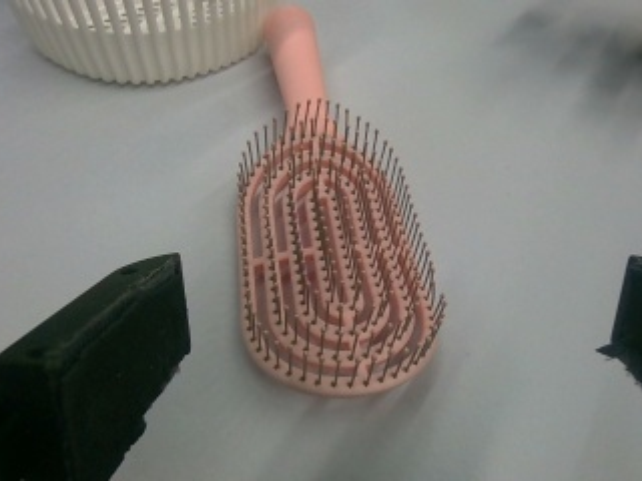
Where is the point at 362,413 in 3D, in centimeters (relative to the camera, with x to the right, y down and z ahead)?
(1.4, 5.9, 14.6)

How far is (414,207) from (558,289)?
2.94 inches

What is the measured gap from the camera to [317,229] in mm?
178

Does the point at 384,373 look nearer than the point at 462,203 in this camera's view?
Yes

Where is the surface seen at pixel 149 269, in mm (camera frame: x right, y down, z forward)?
(-33, 6, 87)

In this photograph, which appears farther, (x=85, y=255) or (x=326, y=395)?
(x=85, y=255)

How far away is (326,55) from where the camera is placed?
0.933ft

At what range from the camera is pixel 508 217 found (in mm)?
208

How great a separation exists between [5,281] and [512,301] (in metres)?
0.196

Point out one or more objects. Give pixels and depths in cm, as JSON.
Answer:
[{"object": "basket", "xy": [135, 37], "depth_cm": 21.8}]

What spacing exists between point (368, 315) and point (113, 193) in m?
0.124

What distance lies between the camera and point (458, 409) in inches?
5.83

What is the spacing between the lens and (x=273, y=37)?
24.7cm

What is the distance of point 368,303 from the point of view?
0.165 meters

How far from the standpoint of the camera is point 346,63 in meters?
0.280

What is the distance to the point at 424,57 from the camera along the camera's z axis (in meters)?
0.295

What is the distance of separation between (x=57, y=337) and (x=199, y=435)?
89 millimetres

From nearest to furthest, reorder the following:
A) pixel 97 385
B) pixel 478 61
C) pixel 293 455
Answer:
1. pixel 97 385
2. pixel 293 455
3. pixel 478 61
